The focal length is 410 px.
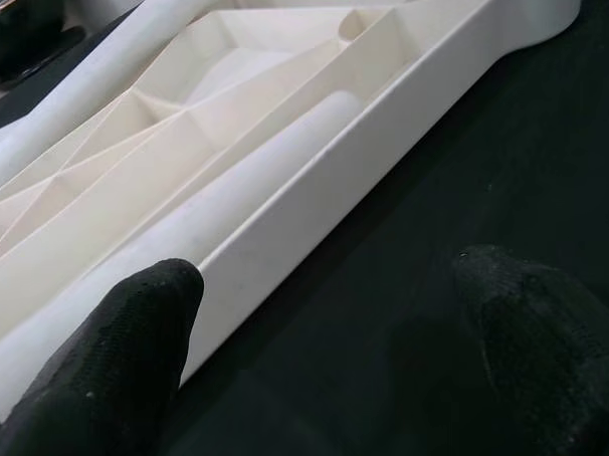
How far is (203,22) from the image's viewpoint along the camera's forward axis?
0.322 meters

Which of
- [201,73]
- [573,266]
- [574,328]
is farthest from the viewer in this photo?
[201,73]

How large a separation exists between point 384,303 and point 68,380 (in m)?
0.122

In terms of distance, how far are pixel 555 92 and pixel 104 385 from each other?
220mm

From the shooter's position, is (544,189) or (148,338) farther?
(544,189)

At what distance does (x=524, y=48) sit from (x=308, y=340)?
19.2cm

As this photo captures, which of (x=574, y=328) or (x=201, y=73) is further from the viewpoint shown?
(x=201, y=73)

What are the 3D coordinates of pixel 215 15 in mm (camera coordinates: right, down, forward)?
(-71, -169, 321)

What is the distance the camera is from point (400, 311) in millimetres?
157

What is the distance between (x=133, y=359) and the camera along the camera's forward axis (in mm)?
67

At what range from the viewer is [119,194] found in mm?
217

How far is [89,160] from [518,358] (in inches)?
9.57

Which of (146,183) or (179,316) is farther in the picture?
(146,183)

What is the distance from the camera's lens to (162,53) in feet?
1.016

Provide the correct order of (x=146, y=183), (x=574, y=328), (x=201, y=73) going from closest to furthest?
(x=574, y=328)
(x=146, y=183)
(x=201, y=73)

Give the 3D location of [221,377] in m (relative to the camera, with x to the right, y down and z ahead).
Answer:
(-0.033, 0.060, 0.164)

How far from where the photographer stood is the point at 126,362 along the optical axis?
66 millimetres

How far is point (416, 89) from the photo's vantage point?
7.07 inches

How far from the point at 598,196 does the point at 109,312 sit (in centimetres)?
17.1

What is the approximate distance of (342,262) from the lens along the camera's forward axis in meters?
0.178

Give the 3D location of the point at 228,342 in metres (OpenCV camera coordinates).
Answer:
(-0.032, 0.048, 0.173)

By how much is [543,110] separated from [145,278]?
0.630 ft

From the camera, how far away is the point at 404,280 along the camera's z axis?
0.164 metres
